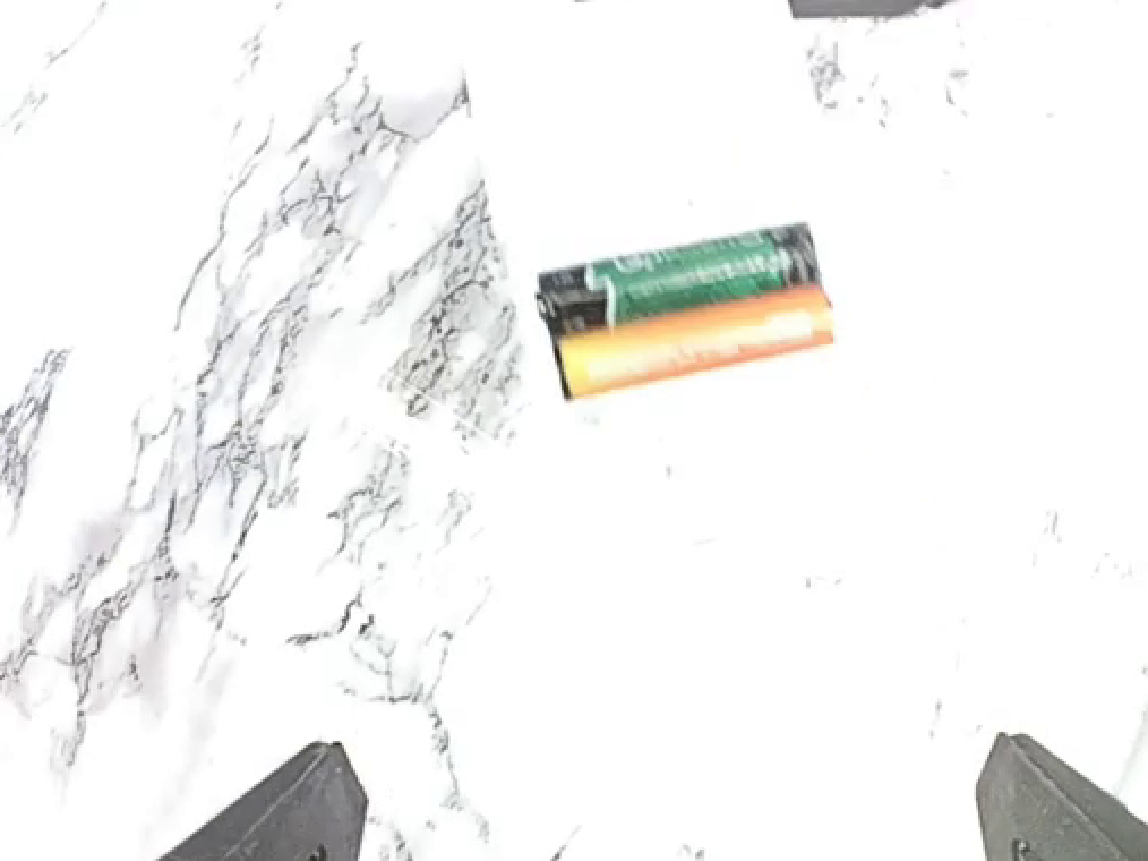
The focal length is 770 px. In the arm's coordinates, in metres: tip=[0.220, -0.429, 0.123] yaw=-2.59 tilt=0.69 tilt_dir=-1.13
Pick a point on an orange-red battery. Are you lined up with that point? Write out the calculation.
Orange-red battery: pixel (780, 322)
Where the gripper would land if lowered vertically: (636, 695)
Gap right in the picture: about 0.018 m
Gap up in the picture: about 0.068 m
Picture right, in the arm's axes = (cos(yaw), sin(yaw)) = (cos(-2.59), sin(-2.59)) = (-0.852, -0.524)
Picture up, in the arm's axes = (-sin(yaw), cos(yaw)) = (0.524, -0.852)
Move = gap right * picture right + gap up * picture up = 0.018 * (-0.852, -0.524) + 0.068 * (0.524, -0.852) = (0.020, -0.067) m
New position = tip + move = (0.220, -0.429) + (0.020, -0.067) = (0.240, -0.496) m
Distance to move = sqrt(0.020^2 + (-0.067)^2) = 0.070 m
Lined up (within 0.02 m)? 0.070 >= 0.02, so no
